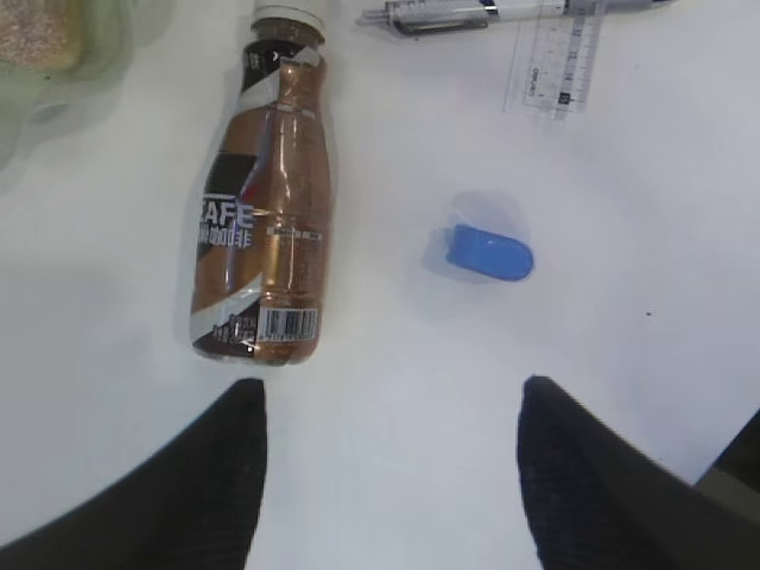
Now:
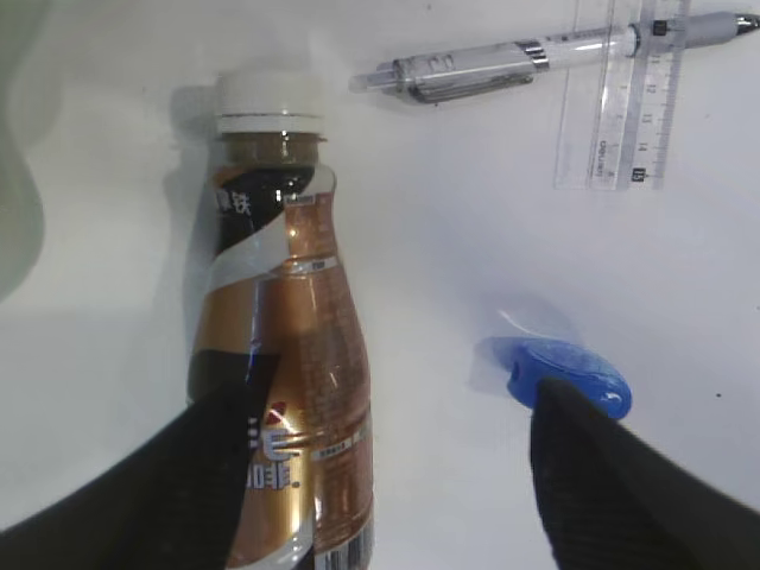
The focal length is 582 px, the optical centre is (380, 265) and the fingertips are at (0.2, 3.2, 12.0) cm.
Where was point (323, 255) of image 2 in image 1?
[303, 107]
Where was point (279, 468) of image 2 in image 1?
[245, 233]
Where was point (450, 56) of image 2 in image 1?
[424, 1]
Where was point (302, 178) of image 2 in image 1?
[297, 50]
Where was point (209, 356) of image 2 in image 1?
[220, 158]
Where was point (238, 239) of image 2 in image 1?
[250, 84]
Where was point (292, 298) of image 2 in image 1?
[277, 124]
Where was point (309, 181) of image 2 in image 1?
[300, 50]
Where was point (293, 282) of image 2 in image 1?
[279, 114]
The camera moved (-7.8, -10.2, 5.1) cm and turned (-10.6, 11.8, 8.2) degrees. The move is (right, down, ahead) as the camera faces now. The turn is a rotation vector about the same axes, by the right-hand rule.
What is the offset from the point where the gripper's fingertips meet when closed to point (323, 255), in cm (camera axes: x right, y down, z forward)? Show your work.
Same point in image 1: (303, 107)
Lens distortion: small
Without the rotation = (303, 107) rotated by (10.6, -11.8, -8.2) degrees = (132, -5)
Disparity in y = -5 − 255 = -260 px
Pixels from centre = -5 − 265 = -270 px
Depth = (focal length × move down − pixels from centre × move ahead) / disparity = (582 × (-10.2) − (-270) × 5.1) / (-260) = (-5936.4 − (-1377)) / (-260) = -4559.4 / (-260) = 17.5 cm
Right of the camera = (x − centre x) × depth / focal length = (323 − 380) × 17.5 / 582 = -1.7 cm
Down from the camera = (y − centre y) × depth / focal length = (255 − 265) × 17.5 / 582 = -0.3 cm
From the fingertips = (right, down, depth) − fingertips = (-1.7, -0.3, 17.5) − (0.2, 3.2, 12.0) = (-1.9, -3.5, 5.5) cm
Would the fingertips close on that exact spot? no
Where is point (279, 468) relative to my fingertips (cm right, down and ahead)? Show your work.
Same point in image 1: (245, 233)
Lens distortion: small
Without the rotation = (245, 233) rotated by (10.6, -11.8, -8.2) degrees = (93, 147)
Disparity in y = 147 − 468 = -321 px
Pixels from centre = 147 − 265 = -118 px
Depth = (focal length × move down − pixels from centre × move ahead) / disparity = (582 × (-10.2) − (-118) × 5.1) / (-321) = (-5936.4 − (-601.8)) / (-321) = -5334.6 / (-321) = 16.6 cm
Right of the camera = (x − centre x) × depth / focal length = (279 − 380) × 16.6 / 582 = -2.9 cm
Down from the camera = (y − centre y) × depth / focal length = (468 − 265) × 16.6 / 582 = 5.8 cm
From the fingertips = (right, down, depth) − fingertips = (-2.9, 5.8, 16.6) − (0.2, 3.2, 12.0) = (-3.1, 2.6, 4.6) cm
Would the fingertips close on that exact spot? no
